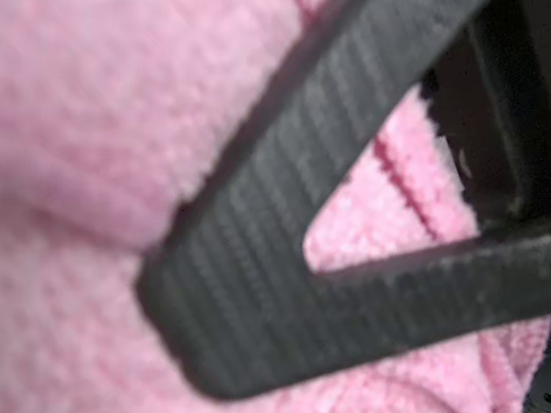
1. what is distance of point x=289, y=188 to the camera
No need to be exact. Reply in plain English.
Measured from the camera, point x=289, y=188 is 56 millimetres away.
2. what is distance of point x=143, y=82 to the camera
No need to be exact. Reply in plain English.
Measured from the camera, point x=143, y=82 is 54 millimetres away.
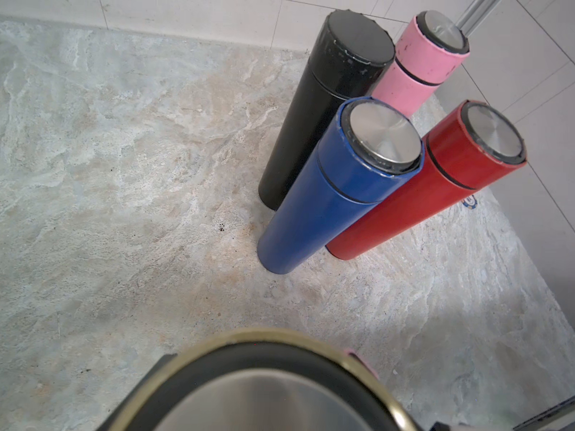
3. what is distance of point x=171, y=280 to the camera
No need to be exact. Reply in plain English.
Measured from the camera, point x=171, y=280 is 280 millimetres away.
4. what is distance of point x=1, y=281 to the camera
No need to be exact. Reply in plain English.
Measured from the camera, point x=1, y=281 is 220 millimetres away.
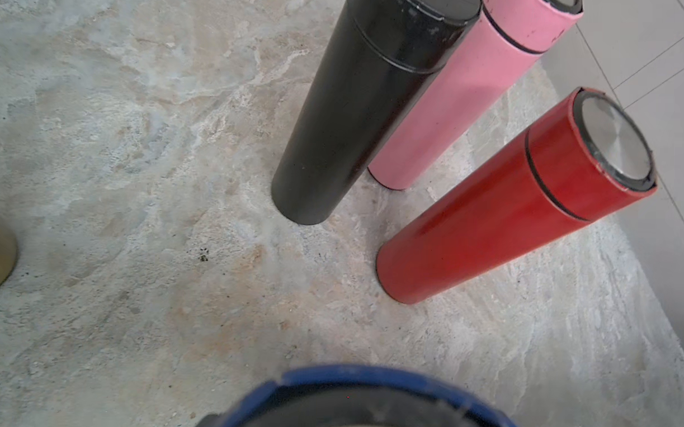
5. what is distance of point x=154, y=330 to the camera
No need to be exact. Reply in plain English.
Measured from the camera, point x=154, y=330 is 275 millimetres away.
6. what is distance of point x=29, y=179 to the camera
No need to be exact. Reply in plain English.
Measured from the camera, point x=29, y=179 is 284 millimetres away.
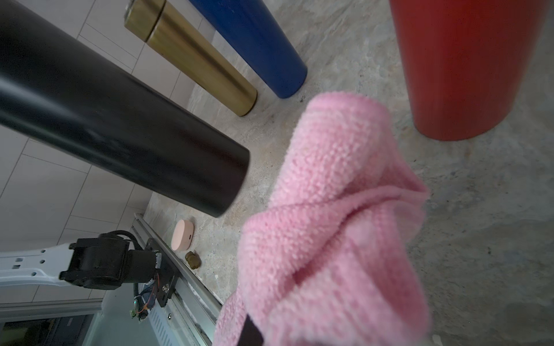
7. what is distance of point x=105, y=247 to the camera
No need to be exact. Reply in plain English.
Measured from the camera, point x=105, y=247 is 358 millimetres away.
8. what is distance of point x=243, y=52 to the camera
No need to be exact. Reply in plain English.
Measured from the camera, point x=243, y=52 is 279 millimetres away.
